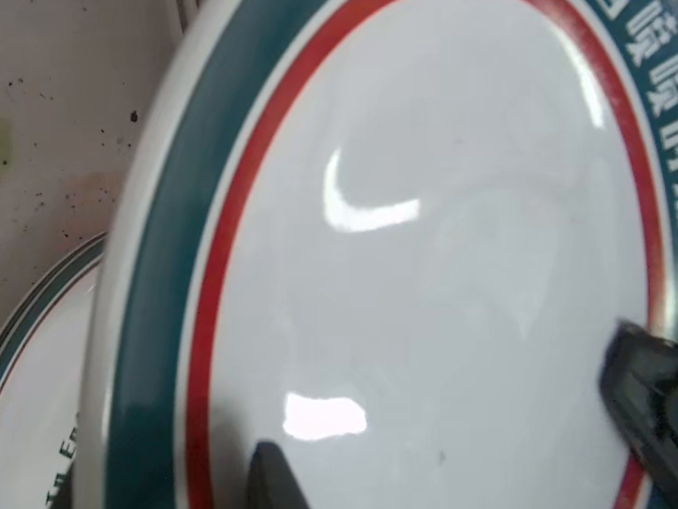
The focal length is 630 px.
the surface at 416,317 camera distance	5.2in
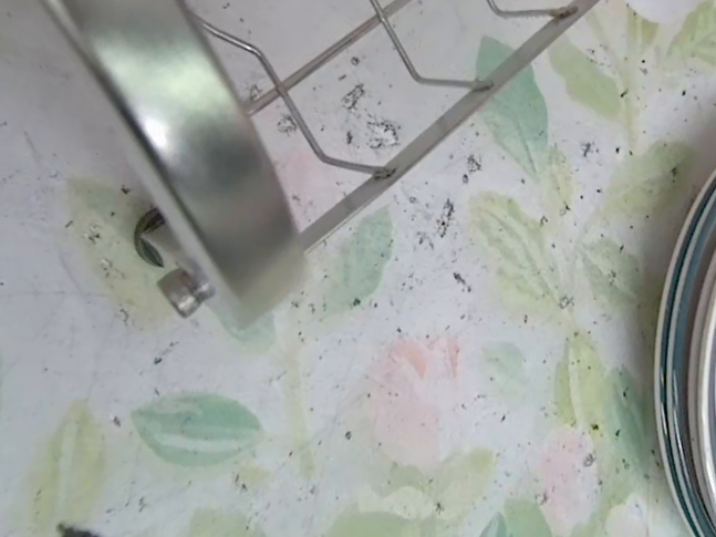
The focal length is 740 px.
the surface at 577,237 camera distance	11.3in
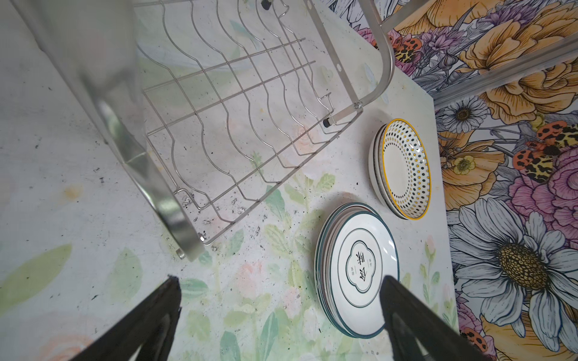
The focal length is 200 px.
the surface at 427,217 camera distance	22.2in
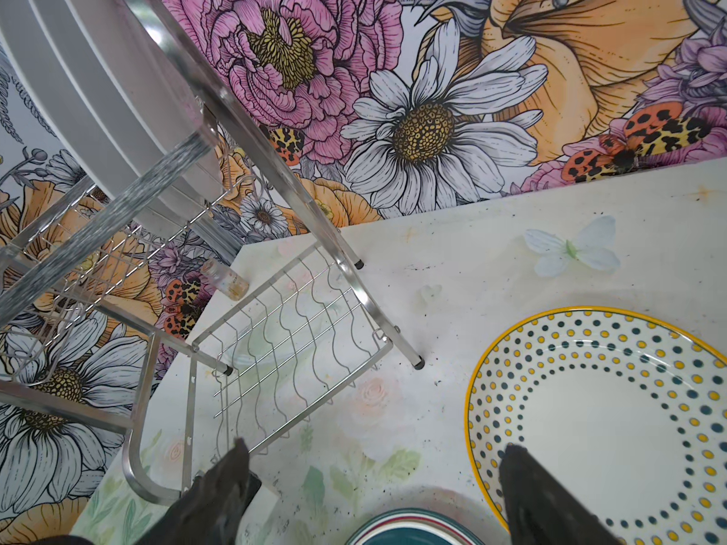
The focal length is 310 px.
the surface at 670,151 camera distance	15.7in
